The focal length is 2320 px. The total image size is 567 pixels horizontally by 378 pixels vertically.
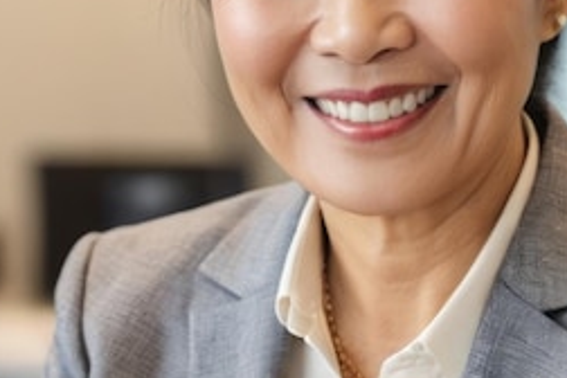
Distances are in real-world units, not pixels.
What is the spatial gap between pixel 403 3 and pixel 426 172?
0.12 metres

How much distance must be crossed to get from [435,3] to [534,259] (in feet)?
0.69

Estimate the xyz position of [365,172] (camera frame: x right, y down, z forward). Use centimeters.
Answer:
(5, -1, 149)

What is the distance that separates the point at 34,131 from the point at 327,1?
508 centimetres

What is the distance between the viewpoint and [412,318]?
158cm

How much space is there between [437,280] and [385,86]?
7.1 inches

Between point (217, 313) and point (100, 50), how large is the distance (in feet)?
16.6

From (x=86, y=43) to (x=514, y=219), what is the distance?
5103mm

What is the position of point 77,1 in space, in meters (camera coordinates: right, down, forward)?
(-0.58, -0.53, 6.54)

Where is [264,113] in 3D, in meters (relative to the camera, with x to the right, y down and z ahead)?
(-0.01, -0.05, 1.51)

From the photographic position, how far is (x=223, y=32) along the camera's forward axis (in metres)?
1.51

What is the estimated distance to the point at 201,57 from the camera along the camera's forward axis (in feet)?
22.0

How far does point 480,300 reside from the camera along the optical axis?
1.55 meters

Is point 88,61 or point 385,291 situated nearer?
point 385,291

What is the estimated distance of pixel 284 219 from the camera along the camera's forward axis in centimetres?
164

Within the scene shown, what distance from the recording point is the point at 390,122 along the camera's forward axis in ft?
4.80

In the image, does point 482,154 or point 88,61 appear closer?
point 482,154

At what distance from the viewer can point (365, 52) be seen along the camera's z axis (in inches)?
56.1

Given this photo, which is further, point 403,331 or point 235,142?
point 235,142

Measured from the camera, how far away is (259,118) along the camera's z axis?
1515mm

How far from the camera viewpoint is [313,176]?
4.96ft
